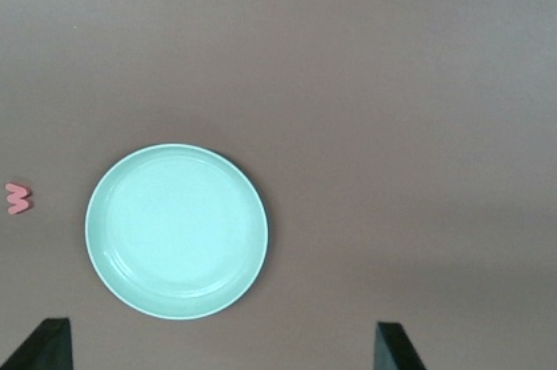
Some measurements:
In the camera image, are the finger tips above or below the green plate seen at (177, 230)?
below
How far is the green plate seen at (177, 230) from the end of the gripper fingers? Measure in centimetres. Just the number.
42.6
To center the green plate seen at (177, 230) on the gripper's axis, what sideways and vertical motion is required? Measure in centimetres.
left 8.0, then down 8.4
